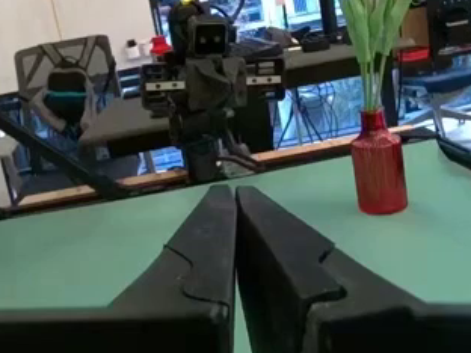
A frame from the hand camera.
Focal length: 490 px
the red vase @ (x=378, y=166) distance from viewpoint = 23.1 in
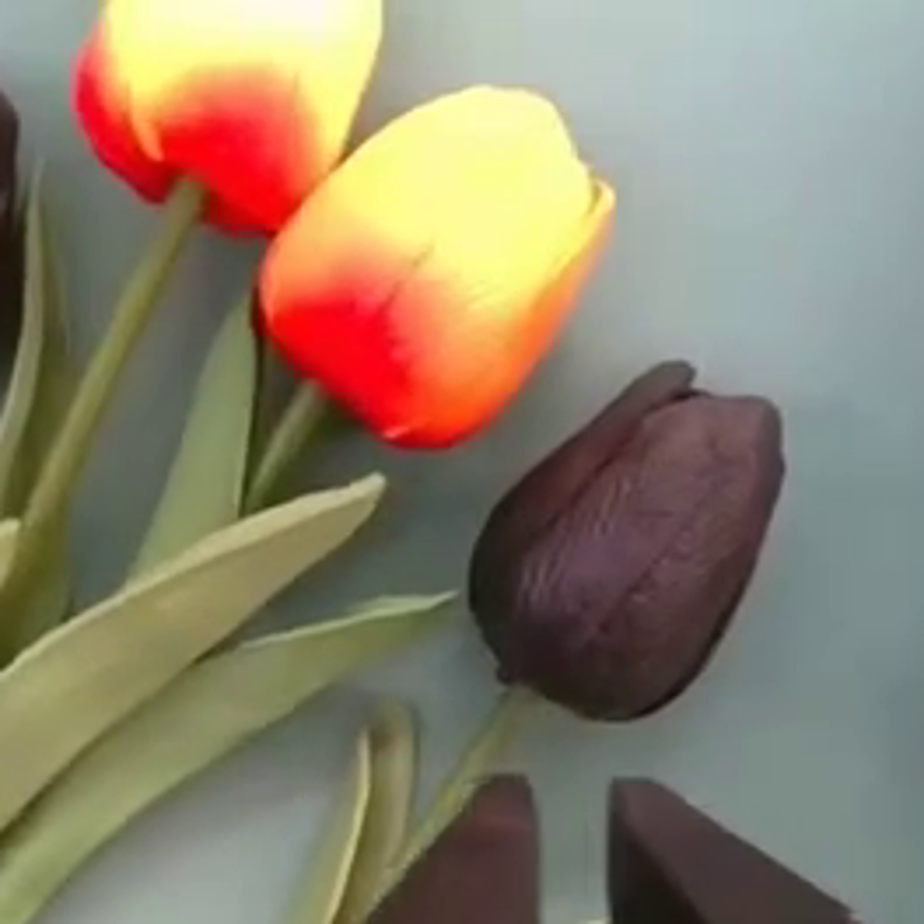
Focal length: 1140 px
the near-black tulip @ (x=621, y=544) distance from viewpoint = 5.7 in
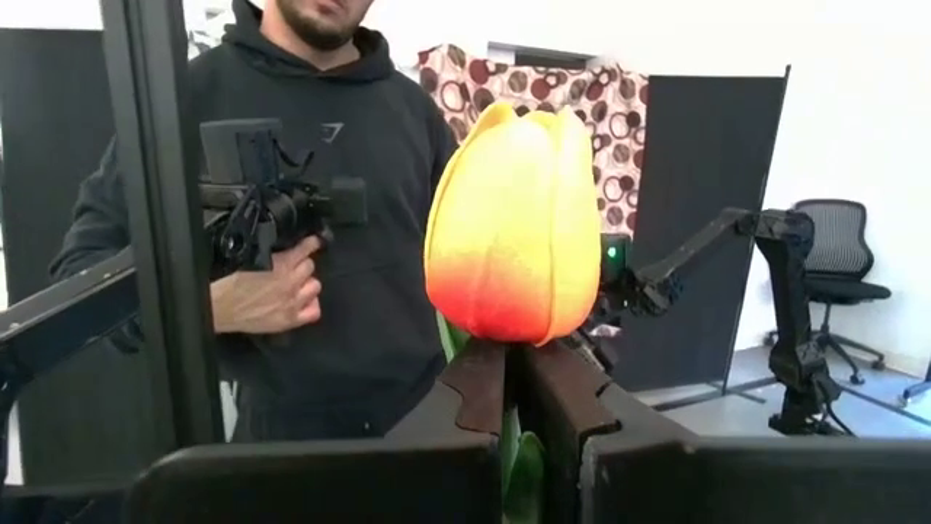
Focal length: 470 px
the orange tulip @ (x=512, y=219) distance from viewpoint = 3.6 in
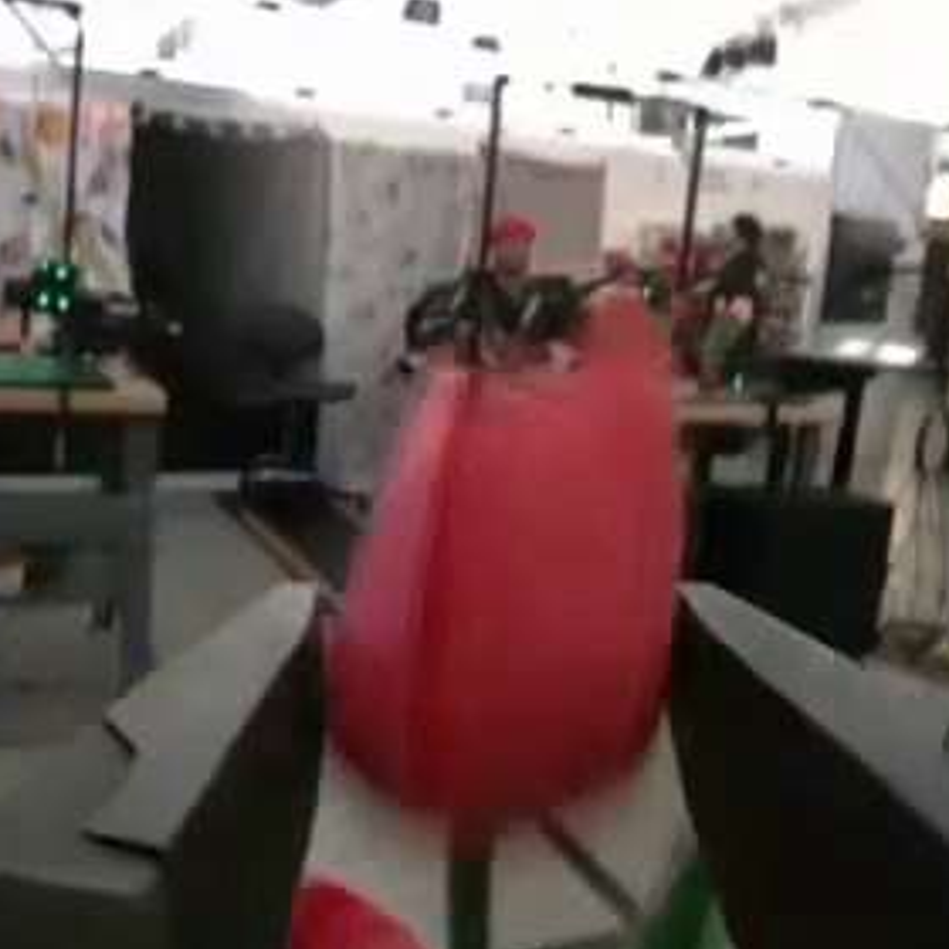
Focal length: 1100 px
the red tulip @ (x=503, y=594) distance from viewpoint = 3.8 in
